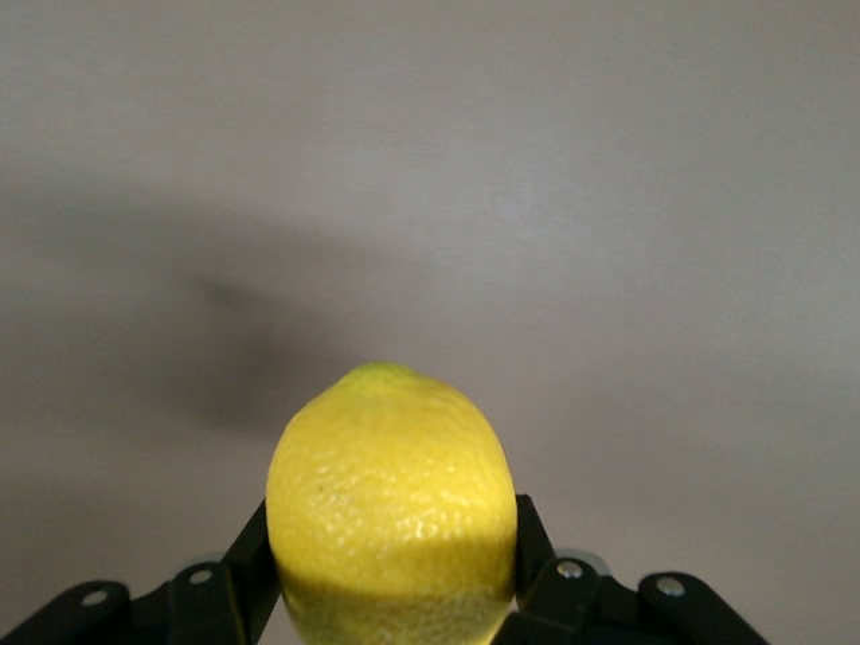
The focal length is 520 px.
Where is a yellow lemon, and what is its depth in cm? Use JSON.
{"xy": [393, 503], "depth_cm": 11.6}
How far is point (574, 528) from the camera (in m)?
0.367
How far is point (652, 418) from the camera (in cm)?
35.7
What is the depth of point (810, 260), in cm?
34.4
